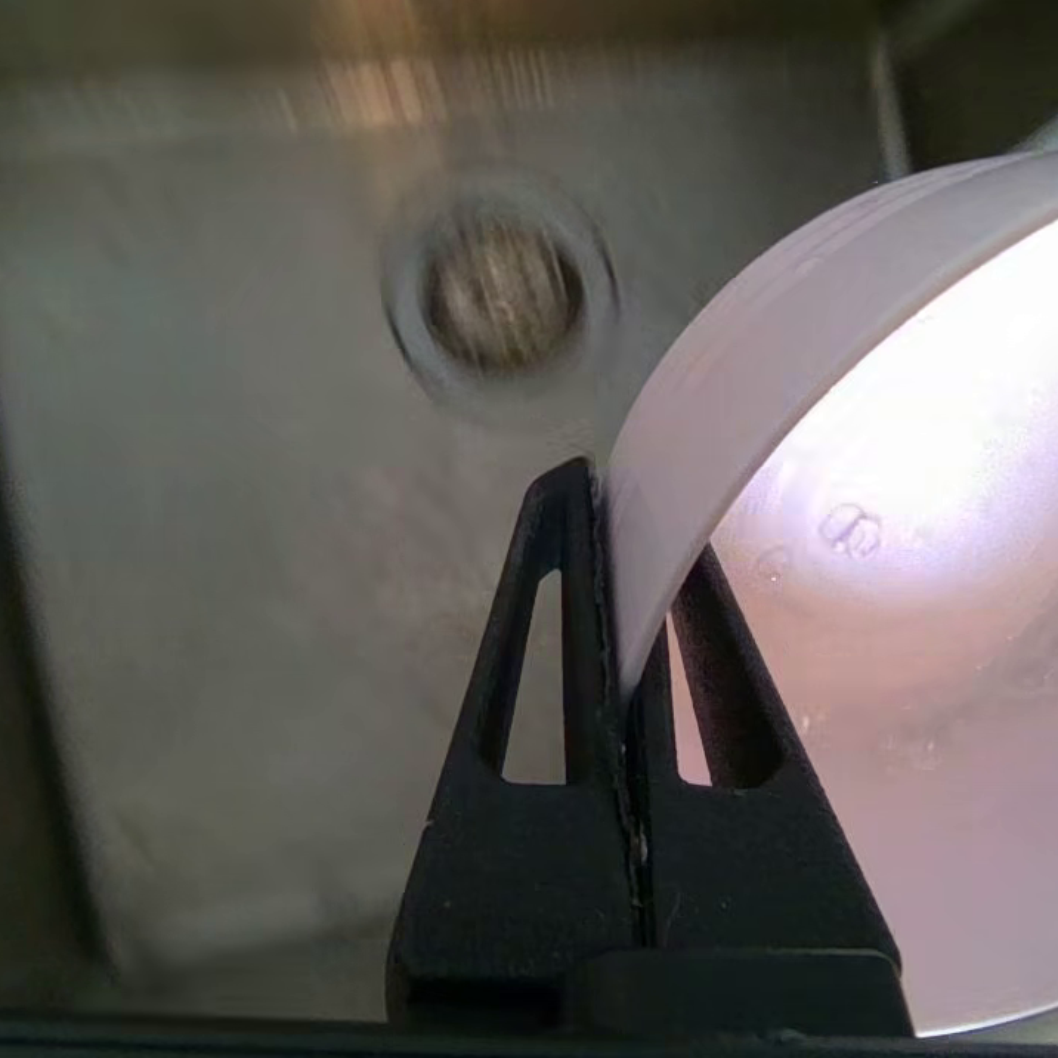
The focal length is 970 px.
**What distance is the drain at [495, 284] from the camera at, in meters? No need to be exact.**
0.48

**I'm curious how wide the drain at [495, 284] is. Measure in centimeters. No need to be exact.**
12

